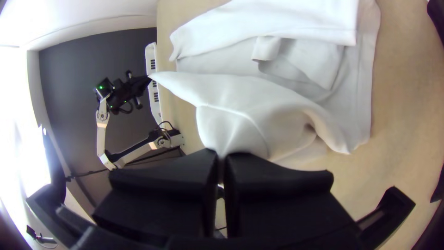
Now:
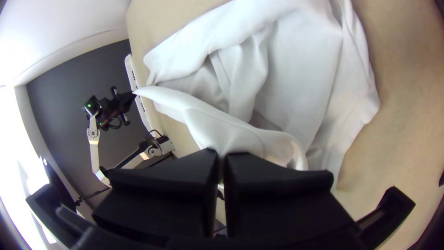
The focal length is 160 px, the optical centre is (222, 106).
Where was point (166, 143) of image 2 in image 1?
[176, 137]
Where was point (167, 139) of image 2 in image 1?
[178, 132]
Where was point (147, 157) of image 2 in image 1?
[155, 147]
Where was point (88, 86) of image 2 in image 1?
[104, 66]
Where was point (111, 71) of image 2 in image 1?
[130, 56]
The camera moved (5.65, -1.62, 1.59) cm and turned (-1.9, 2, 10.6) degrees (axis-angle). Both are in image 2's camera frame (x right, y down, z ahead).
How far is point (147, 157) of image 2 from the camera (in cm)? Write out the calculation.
Match in image 1: (155, 147)
Lens distortion: too large to triangulate
Depth by eye: about 62.5 cm
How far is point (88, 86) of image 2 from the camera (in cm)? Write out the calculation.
Match in image 1: (104, 66)
Lens distortion: too large to triangulate
Depth by eye: about 120.2 cm
